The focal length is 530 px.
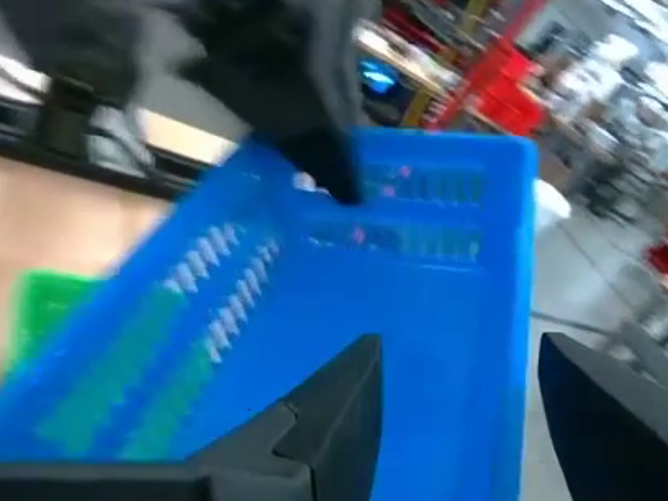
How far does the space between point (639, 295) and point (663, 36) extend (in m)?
2.142

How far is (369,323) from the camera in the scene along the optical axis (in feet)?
0.661

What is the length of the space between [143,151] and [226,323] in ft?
1.488

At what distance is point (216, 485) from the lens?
0.117 ft

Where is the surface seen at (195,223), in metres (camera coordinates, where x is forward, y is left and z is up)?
(0.189, 0.046, 0.009)

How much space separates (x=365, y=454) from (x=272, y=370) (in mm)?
114

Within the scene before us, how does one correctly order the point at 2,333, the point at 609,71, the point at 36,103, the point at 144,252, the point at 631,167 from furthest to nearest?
the point at 631,167 > the point at 609,71 > the point at 36,103 > the point at 2,333 > the point at 144,252

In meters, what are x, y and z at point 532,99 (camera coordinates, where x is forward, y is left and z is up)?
(2.811, -1.099, 0.838)

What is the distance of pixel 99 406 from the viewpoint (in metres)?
0.157

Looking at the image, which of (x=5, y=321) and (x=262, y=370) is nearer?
(x=262, y=370)

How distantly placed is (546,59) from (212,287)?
12.288 feet

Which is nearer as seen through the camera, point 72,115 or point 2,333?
point 2,333

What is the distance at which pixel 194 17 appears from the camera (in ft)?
0.565

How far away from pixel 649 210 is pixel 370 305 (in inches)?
183.46

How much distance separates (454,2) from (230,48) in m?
3.785

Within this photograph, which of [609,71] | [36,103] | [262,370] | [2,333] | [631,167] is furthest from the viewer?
[631,167]

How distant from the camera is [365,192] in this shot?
22.0 cm

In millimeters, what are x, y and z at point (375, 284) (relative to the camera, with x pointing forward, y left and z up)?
(215, -18, -14)

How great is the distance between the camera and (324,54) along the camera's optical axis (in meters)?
0.189

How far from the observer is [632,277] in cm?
413.1

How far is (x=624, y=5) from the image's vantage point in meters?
4.238

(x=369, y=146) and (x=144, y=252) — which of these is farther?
(x=369, y=146)

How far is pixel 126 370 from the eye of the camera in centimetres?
16.5
